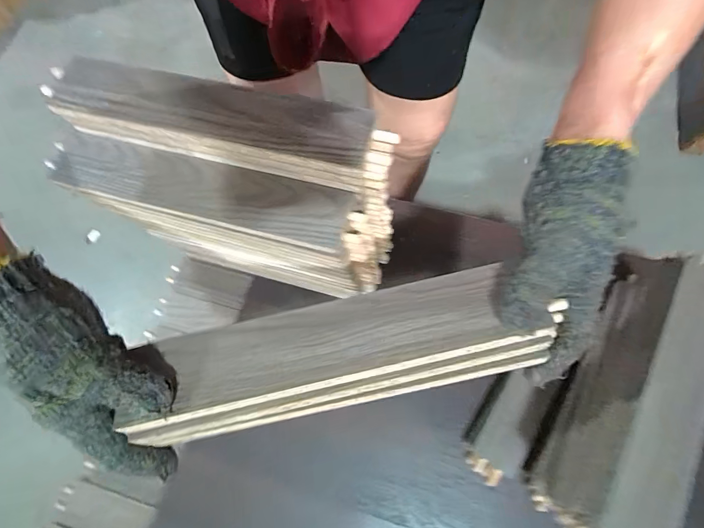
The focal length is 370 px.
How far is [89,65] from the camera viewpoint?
32.8 cm

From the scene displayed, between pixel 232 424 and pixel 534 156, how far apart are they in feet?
5.153

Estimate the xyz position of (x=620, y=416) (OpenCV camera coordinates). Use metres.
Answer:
(0.257, 0.146, 0.349)

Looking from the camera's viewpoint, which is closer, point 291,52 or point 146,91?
point 146,91

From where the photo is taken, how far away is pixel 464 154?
1.568 m

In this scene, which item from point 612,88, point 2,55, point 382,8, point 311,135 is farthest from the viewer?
point 2,55

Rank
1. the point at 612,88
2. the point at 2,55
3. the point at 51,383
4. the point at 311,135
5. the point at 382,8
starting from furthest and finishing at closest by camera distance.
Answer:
the point at 2,55
the point at 382,8
the point at 311,135
the point at 612,88
the point at 51,383

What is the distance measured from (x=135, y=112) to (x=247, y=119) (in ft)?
0.336

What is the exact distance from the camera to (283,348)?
25.0 cm

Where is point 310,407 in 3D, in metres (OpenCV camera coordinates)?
(-0.028, 0.099, 0.256)

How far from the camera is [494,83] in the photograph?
150.5cm

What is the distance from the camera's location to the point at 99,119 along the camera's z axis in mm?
318

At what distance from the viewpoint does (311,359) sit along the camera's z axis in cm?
24.2

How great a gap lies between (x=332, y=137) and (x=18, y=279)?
219 mm

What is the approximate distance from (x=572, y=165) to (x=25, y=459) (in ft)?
5.982

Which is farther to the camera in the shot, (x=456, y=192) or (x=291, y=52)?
(x=456, y=192)

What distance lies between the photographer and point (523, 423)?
1.530 feet

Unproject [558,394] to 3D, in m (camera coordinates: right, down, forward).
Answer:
(0.266, 0.167, 0.470)

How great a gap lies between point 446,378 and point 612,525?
221 millimetres

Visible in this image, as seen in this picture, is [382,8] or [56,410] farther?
[382,8]

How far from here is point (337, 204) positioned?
32.2 cm

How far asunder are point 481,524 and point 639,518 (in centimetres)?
20.6

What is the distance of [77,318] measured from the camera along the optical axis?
0.217 metres
